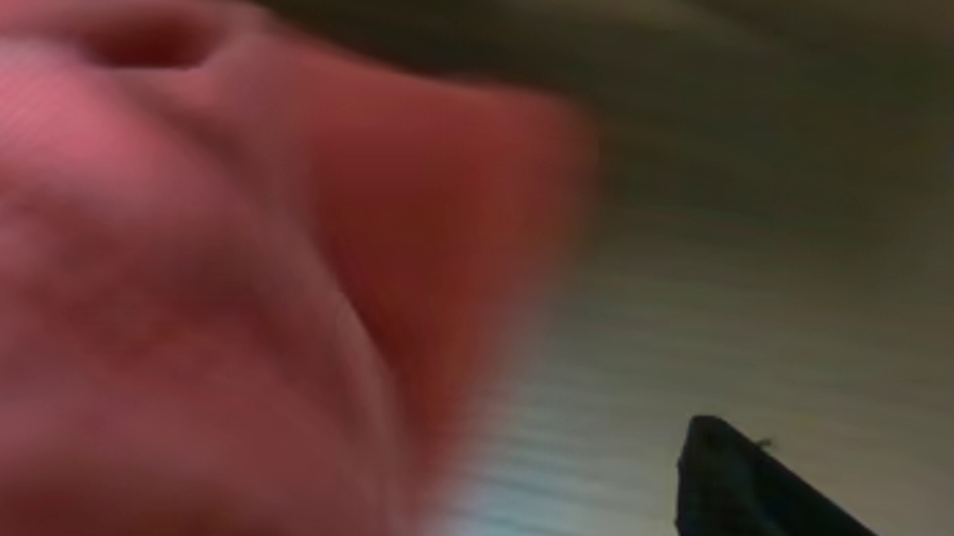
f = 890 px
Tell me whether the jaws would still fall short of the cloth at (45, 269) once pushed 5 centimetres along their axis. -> No.
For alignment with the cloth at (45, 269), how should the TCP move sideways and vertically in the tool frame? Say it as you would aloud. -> Five centimetres to the left / one centimetre up.
